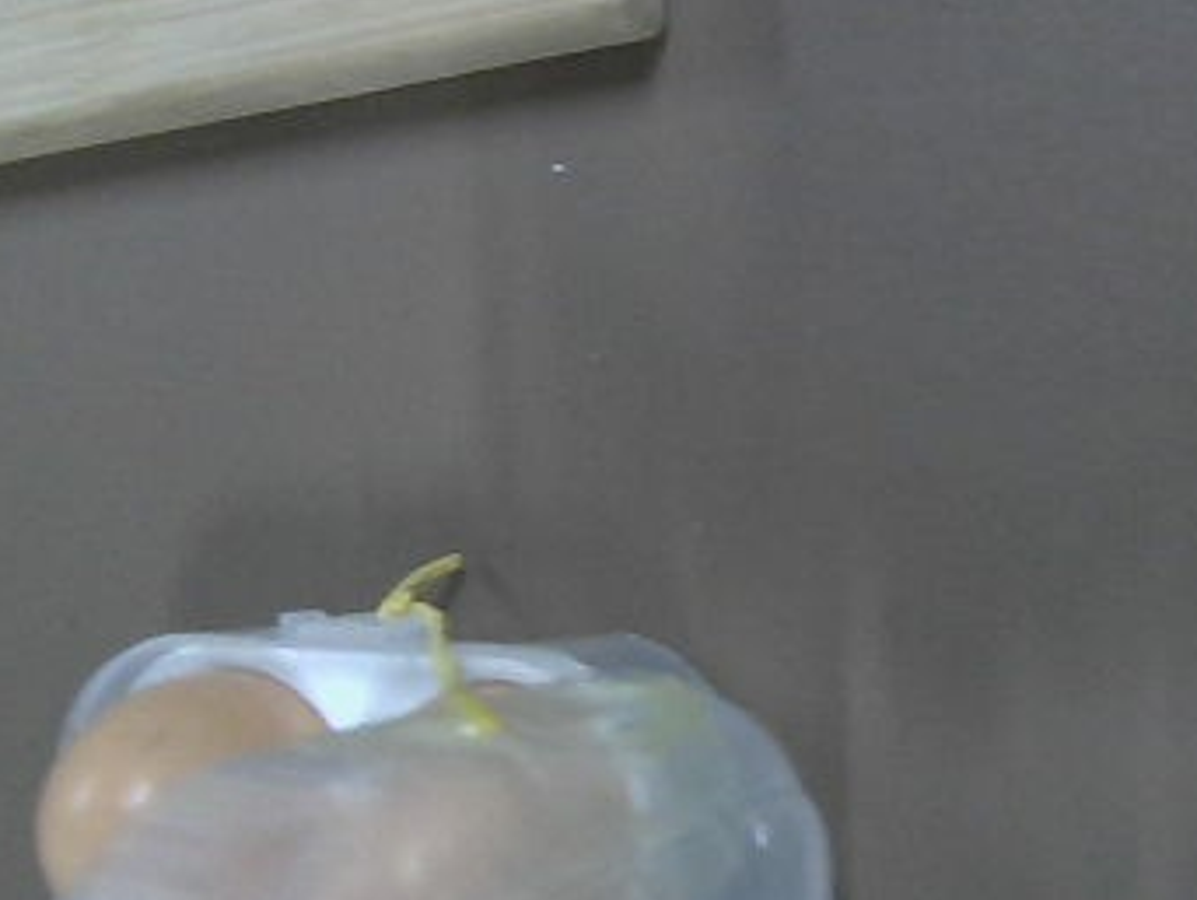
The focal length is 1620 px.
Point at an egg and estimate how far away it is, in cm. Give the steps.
Pixel: (190, 723)
Endpoints: (37, 833), (277, 682)
Size in the image = sqrt((277 - 37)^2 + (833 - 682)^2) = 284 px
Actual size ≈ 4.1 cm
Depth = focal length * actual size / size in the image = 1620 * 4.1 / 284 = 23.4 cm
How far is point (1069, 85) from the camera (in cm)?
24.1
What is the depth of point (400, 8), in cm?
26.3
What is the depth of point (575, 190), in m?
0.269
